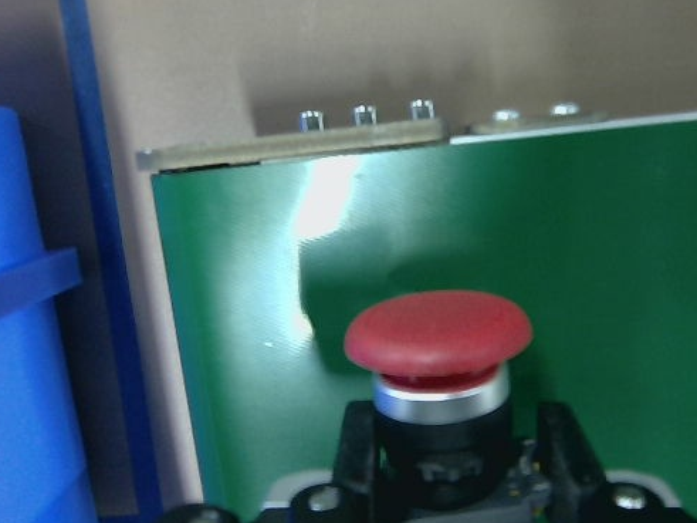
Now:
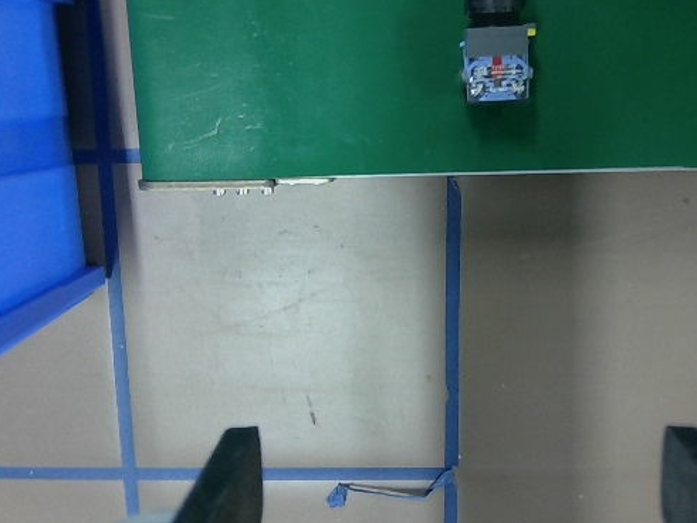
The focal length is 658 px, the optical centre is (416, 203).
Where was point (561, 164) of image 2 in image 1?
out of view
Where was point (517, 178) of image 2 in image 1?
out of view
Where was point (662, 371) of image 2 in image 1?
out of view
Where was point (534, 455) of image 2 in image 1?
out of view
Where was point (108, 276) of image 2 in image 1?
out of view
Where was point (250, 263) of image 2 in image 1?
out of view
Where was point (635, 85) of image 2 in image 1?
out of view
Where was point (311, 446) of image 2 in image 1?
out of view
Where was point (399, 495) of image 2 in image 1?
out of view
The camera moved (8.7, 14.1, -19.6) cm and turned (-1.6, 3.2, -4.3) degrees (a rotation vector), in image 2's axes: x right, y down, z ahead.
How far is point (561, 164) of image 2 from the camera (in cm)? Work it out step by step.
In image 1: out of view, so can't triangulate
Depth by eye ≈ 38.2 cm
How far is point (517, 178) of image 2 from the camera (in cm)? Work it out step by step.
In image 1: out of view, so can't triangulate
Depth by eye ≈ 45.5 cm
